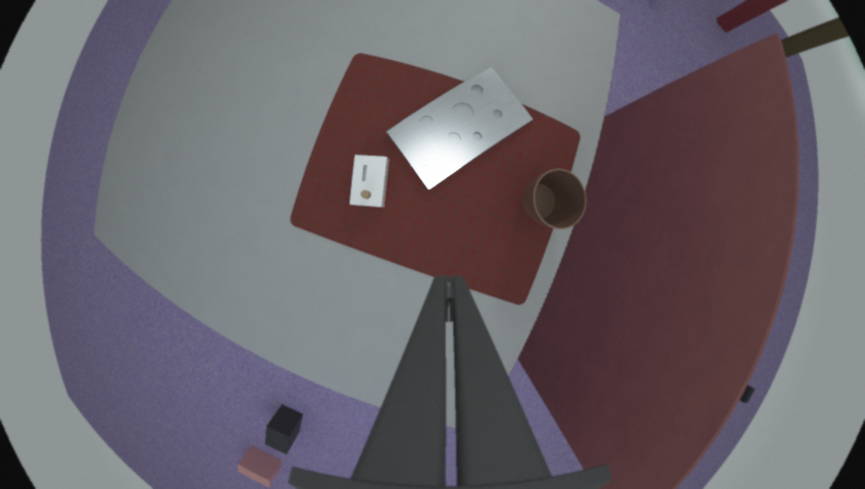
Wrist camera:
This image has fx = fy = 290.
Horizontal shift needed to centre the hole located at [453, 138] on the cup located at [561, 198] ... 17.4 cm
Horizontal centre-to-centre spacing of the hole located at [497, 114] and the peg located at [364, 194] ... 24.8 cm
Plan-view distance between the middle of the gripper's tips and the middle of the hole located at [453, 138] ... 16.1 cm
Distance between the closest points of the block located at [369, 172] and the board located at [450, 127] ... 2.3 cm
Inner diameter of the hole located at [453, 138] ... 2.1 cm
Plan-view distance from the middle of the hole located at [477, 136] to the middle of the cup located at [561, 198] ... 14.8 cm
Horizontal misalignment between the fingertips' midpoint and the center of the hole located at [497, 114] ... 22.9 cm
